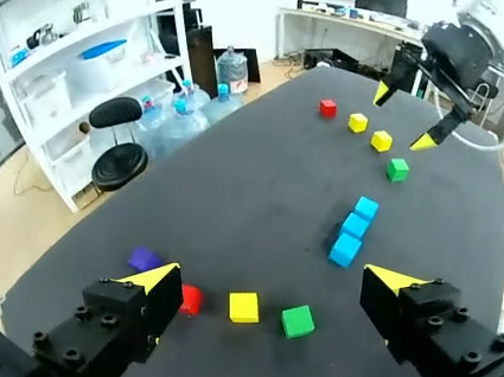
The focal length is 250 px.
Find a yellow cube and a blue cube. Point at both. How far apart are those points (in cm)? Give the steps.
Yellow cube: pixel (242, 302), depth ≈ 25.5 cm
Blue cube: pixel (348, 245), depth ≈ 30.7 cm
Gap across the image ≈ 14.2 cm
Depth gap = 30.7 - 25.5 = 5.2 cm
Straight-line distance = √(gap across the image² + depth gap²) = √(14.2² + 5.2²) = 15.1 cm
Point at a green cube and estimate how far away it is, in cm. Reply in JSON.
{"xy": [298, 319], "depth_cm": 24.0}
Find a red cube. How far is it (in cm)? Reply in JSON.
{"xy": [326, 106], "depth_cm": 56.6}
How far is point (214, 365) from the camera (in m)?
0.220
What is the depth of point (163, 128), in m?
1.243
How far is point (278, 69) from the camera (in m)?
2.663
